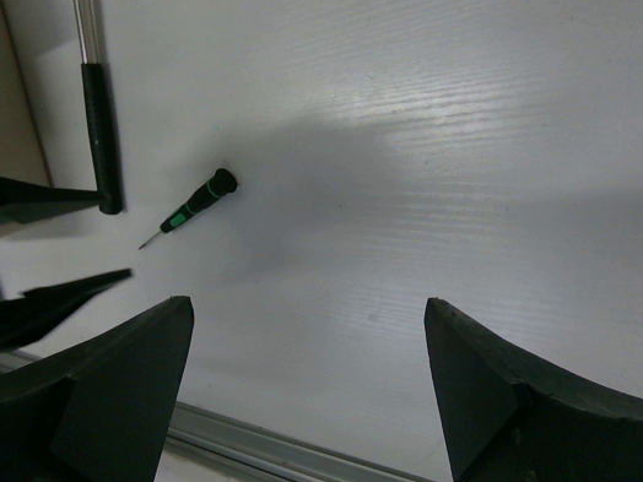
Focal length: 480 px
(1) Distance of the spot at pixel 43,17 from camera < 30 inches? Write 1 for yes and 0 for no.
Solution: 1
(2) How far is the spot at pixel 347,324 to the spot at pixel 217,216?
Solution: 5.3 inches
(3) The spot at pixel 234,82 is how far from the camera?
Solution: 13.2 inches
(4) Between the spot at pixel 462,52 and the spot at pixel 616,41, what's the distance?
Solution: 2.7 inches
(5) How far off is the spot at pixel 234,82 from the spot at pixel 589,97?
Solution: 8.7 inches
